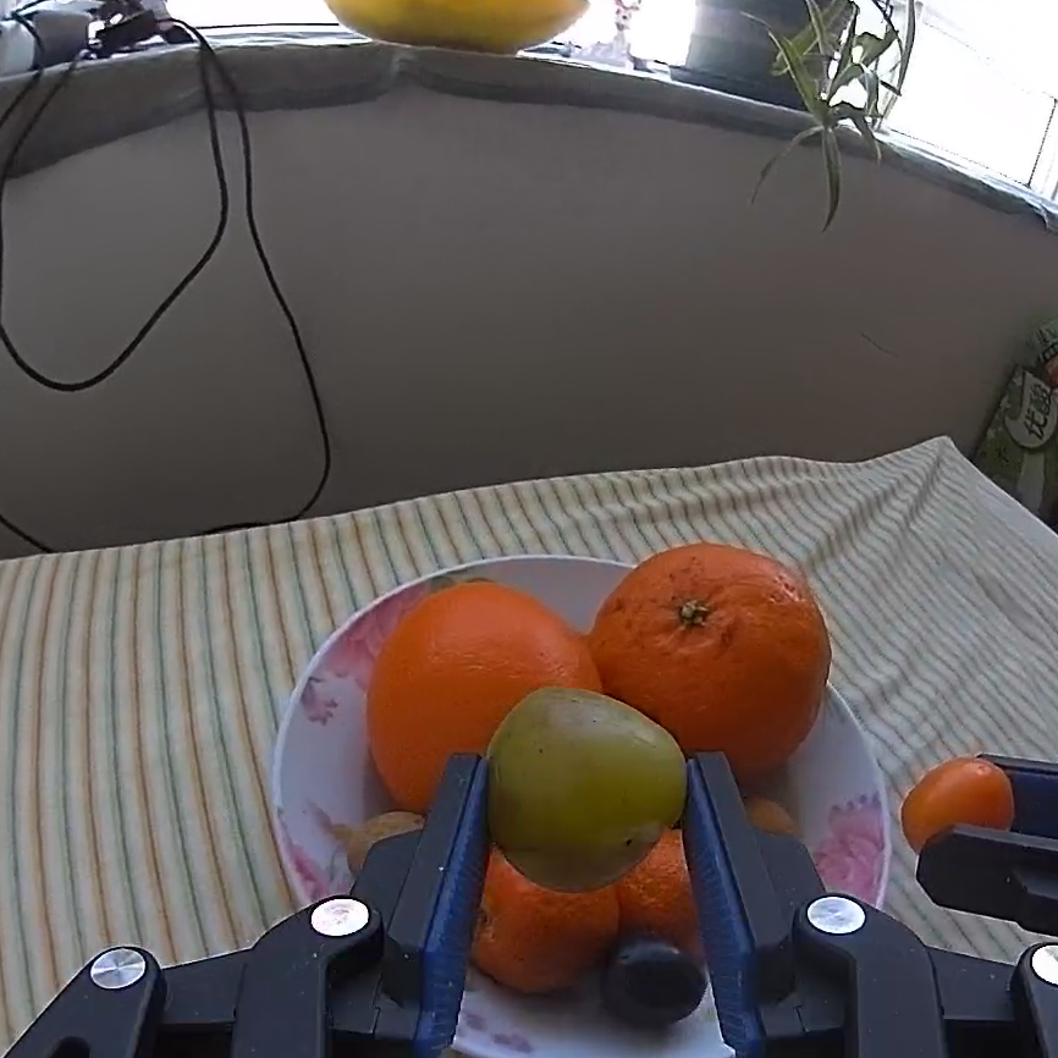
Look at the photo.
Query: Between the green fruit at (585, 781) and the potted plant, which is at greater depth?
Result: the potted plant
